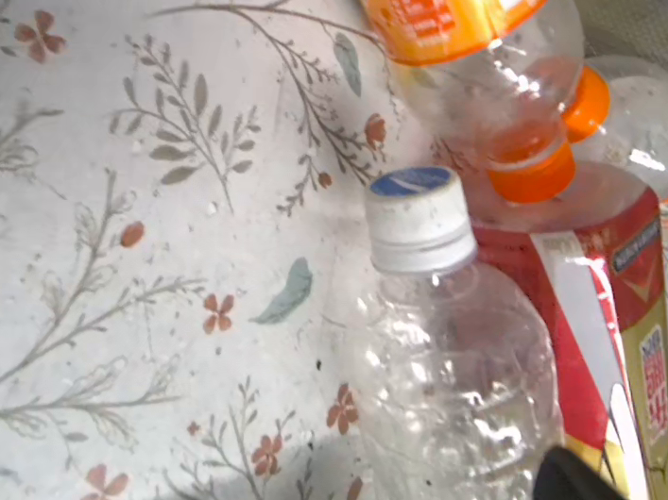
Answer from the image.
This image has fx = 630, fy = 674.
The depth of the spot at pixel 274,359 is 0.218 m.
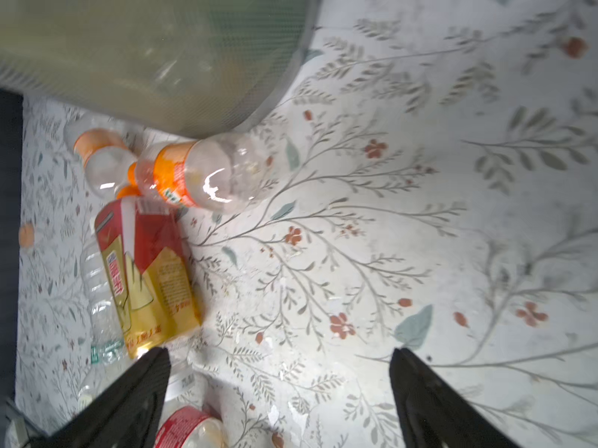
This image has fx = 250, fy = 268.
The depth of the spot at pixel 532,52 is 0.152 m.
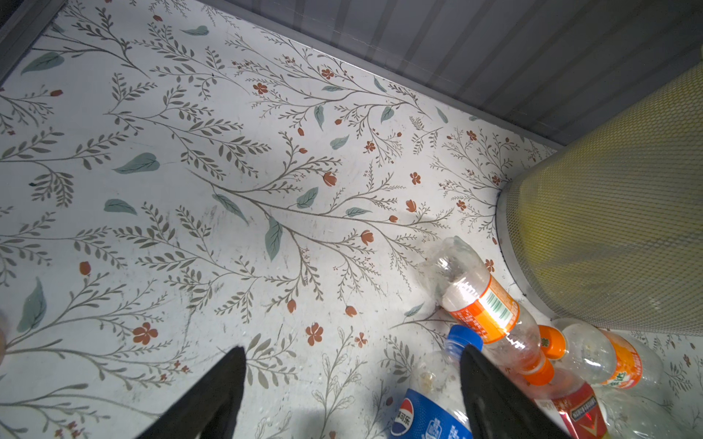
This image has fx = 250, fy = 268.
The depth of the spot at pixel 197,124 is 0.248 m.
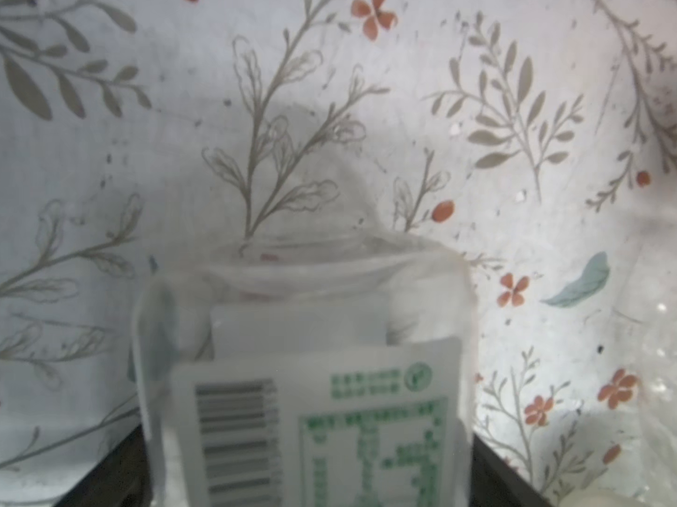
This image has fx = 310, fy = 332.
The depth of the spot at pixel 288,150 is 0.087 m.
